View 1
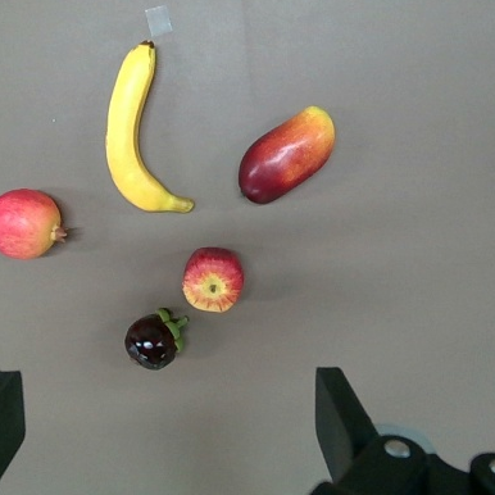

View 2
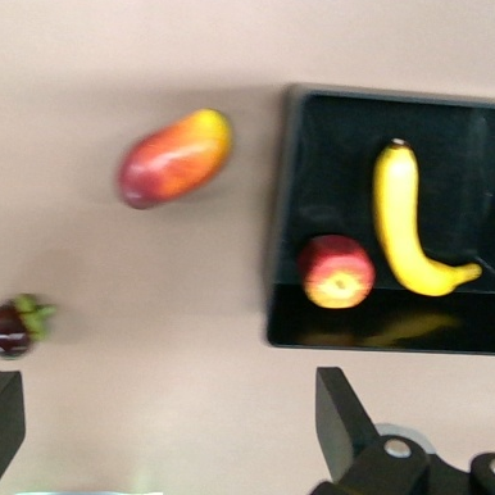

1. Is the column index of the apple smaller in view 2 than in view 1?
No
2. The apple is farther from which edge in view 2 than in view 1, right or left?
Left
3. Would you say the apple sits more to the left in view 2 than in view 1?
No
